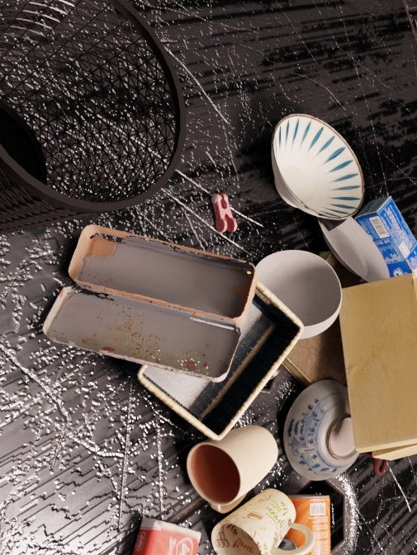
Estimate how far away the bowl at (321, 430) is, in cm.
110.9
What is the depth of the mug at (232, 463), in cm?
98.4
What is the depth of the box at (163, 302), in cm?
86.4
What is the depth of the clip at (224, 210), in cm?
107.2
